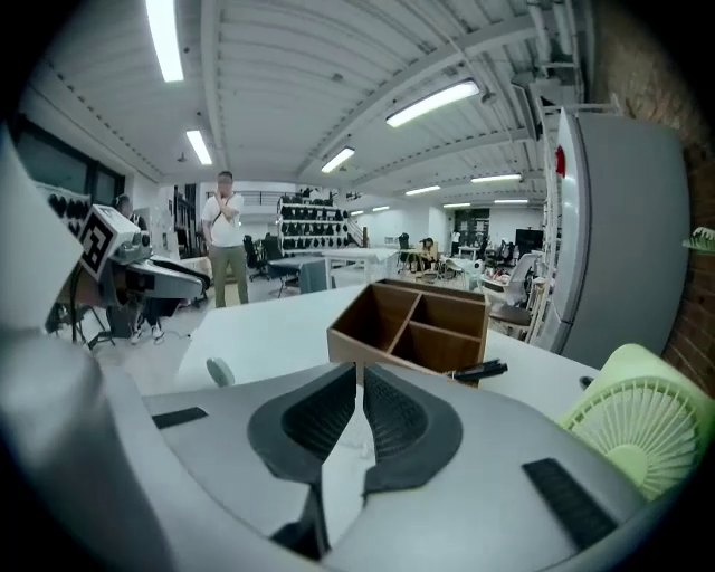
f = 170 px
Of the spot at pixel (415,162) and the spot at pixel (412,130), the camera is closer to the spot at pixel (412,130).
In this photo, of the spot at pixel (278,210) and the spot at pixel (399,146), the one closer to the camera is the spot at pixel (399,146).
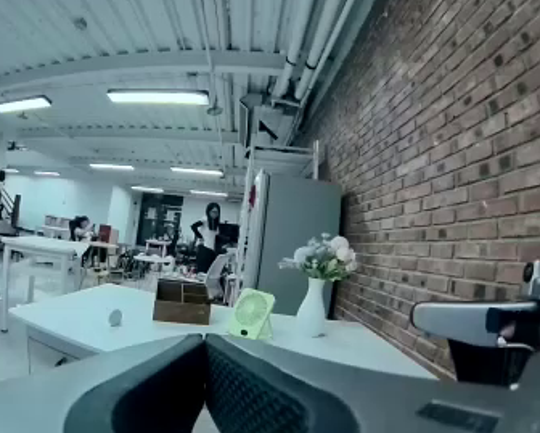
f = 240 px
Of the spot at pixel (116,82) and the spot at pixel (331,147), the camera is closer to the spot at pixel (331,147).
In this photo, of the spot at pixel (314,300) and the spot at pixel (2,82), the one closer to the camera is the spot at pixel (314,300).
